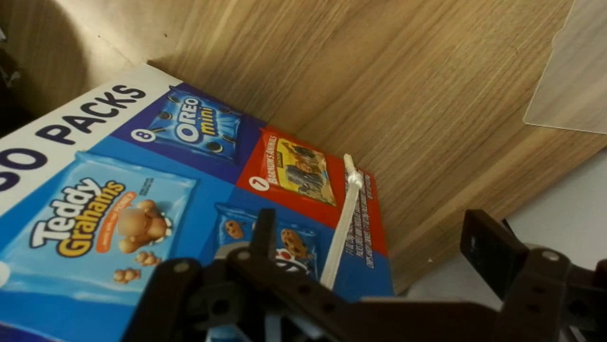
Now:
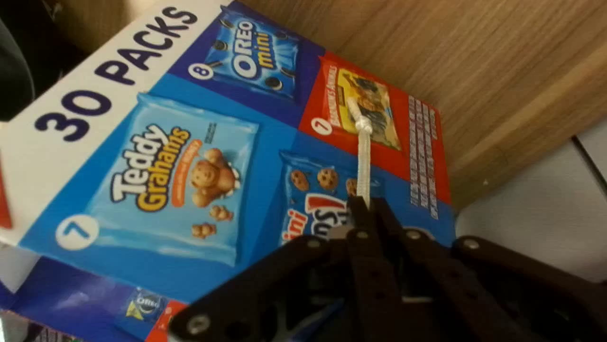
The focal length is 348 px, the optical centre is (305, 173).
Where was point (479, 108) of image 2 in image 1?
[421, 192]
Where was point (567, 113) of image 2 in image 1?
[495, 200]
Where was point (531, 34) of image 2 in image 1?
[460, 133]
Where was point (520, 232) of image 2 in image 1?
hidden
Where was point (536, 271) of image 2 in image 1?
on the gripper
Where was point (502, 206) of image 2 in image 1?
[446, 283]
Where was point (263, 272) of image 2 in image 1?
on the gripper
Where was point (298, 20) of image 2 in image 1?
[257, 105]
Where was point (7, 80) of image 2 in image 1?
out of view
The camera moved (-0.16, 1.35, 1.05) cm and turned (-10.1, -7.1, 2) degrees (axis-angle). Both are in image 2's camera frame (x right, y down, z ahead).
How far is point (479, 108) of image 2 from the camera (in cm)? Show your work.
In image 1: (421, 192)
Lens distortion: small
Without the rotation = (421, 192) rotated by (10.1, 7.1, -2) degrees = (472, 125)
Disparity in y = 125 - 108 = 17 px
Pixels from centre = 125 - 173 = -48 px
Depth = (focal length * move down - pixels from centre * move ahead) / disparity = (348 * 1.35 - (-48) * 1.05) / 17 = (469.8 - (-50.4)) / 17 = 520.2 / 17 = 30.6 cm
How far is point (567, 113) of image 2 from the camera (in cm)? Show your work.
In image 1: (495, 200)
Lens distortion: small
Without the rotation = (495, 200) rotated by (10.1, 7.1, -2) degrees = (556, 130)
Disparity in y = 130 - 113 = 17 px
Pixels from centre = 130 - 173 = -43 px
Depth = (focal length * move down - pixels from centre * move ahead) / disparity = (348 * 1.35 - (-43) * 1.05) / 17 = (469.8 - (-45.15)) / 17 = 514.95 / 17 = 30.3 cm
